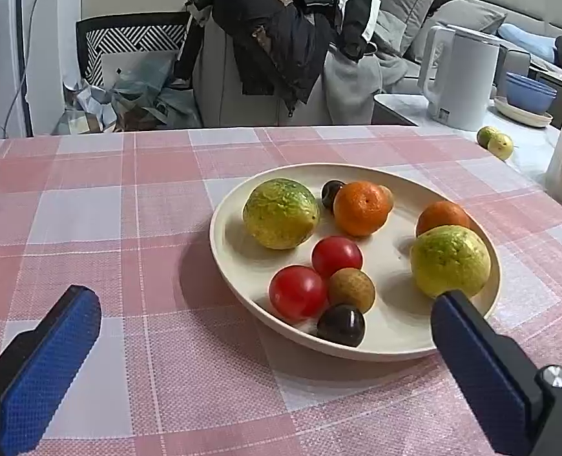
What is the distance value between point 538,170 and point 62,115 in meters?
1.444

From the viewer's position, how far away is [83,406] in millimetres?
171

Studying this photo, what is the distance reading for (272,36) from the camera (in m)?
0.984

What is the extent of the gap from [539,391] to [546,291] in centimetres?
25.7

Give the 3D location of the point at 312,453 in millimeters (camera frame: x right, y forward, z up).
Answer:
(16, 169, -109)

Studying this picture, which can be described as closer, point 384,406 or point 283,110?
point 384,406

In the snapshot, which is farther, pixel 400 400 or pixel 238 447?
pixel 400 400

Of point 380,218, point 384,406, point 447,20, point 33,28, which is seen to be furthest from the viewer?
point 447,20

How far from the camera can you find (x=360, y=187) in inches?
11.66

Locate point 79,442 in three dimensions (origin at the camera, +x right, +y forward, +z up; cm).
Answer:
(-9.5, 15.5, -10.7)

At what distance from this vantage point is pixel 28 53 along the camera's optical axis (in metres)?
1.075

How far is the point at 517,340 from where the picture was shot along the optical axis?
22.6cm

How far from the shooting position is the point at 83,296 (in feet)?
0.345

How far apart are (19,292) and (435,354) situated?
26.7cm

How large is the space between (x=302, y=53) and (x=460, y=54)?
47.0 cm

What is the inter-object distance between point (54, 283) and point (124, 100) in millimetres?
1360

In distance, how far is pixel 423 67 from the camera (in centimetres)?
79.4

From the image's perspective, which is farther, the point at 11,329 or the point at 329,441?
the point at 11,329

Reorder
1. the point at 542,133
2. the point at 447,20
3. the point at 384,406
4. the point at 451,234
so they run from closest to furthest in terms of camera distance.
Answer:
the point at 384,406 < the point at 451,234 < the point at 542,133 < the point at 447,20

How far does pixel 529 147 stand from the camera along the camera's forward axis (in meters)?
0.807

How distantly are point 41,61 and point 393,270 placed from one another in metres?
1.372

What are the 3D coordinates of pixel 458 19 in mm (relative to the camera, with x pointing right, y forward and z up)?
(800, 1454, 893)

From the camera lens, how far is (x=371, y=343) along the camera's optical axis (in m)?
0.220
